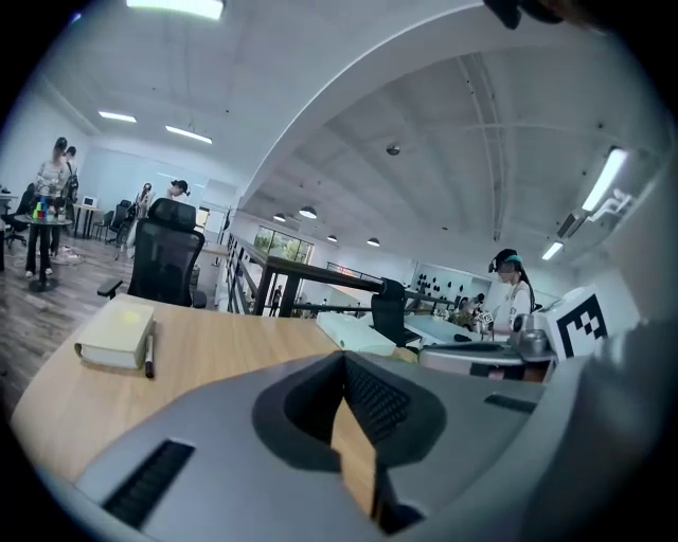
How far would I have to move to get from the surface at x=320, y=196 to the surface at x=451, y=265 in a straight line (metres)?
5.31 m
Give the 3D distance separating the surface at x=216, y=176 and the surface at x=416, y=174. In metres, please.
5.27 m
how much deeper in the frame is the surface at x=320, y=196 than the surface at x=416, y=174
In metres, please.
2.42 m
Does the surface at x=344, y=367 or the surface at x=230, y=177 sit farther from the camera?
the surface at x=230, y=177
